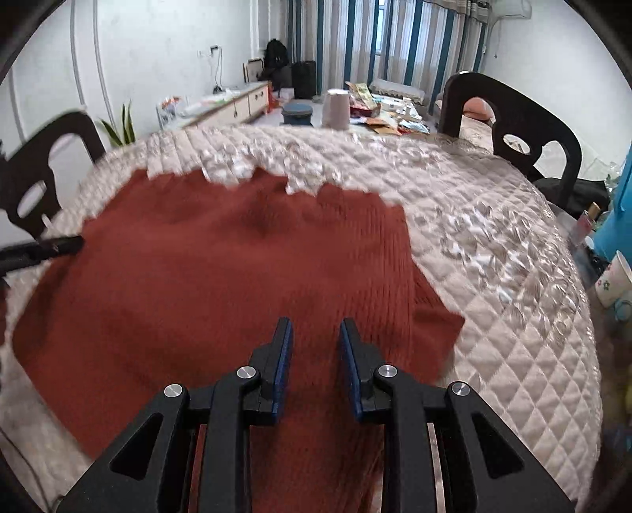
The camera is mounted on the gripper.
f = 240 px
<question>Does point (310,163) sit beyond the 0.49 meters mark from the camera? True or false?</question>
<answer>false</answer>
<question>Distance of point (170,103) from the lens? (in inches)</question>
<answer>46.2</answer>
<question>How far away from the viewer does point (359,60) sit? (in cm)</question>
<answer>261.4</answer>
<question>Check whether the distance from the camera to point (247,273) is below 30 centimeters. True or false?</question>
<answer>true</answer>
